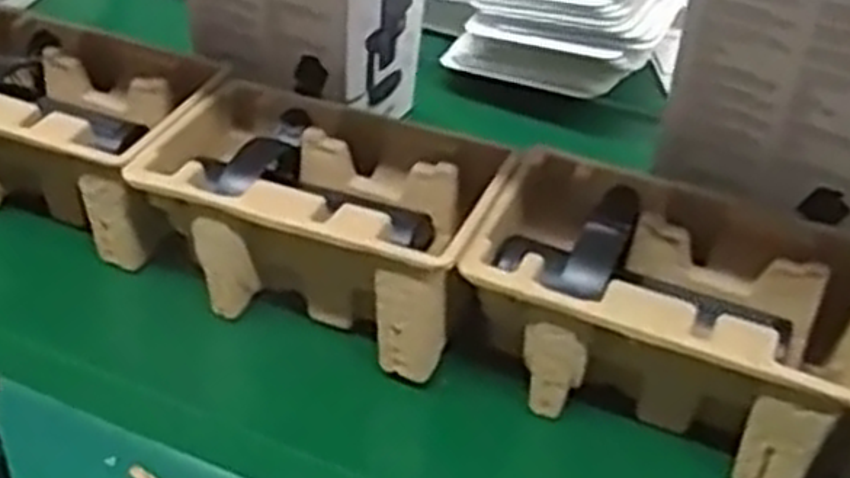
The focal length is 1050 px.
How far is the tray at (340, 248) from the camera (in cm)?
71.2
